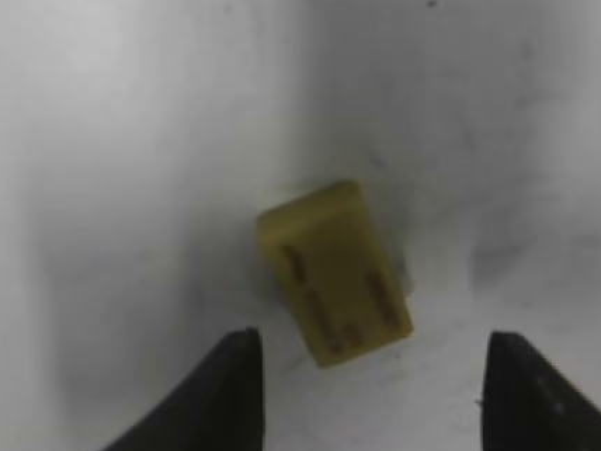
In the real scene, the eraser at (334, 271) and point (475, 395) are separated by 0.055 m, point to point.
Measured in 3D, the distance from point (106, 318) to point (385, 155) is 0.069 m.
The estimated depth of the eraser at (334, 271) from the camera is 0.139 m.
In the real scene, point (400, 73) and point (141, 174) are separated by 0.055 m, point to point.
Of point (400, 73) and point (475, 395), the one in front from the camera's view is point (400, 73).
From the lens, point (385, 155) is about 0.139 m away.
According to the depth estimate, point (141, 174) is 0.139 m from the camera.
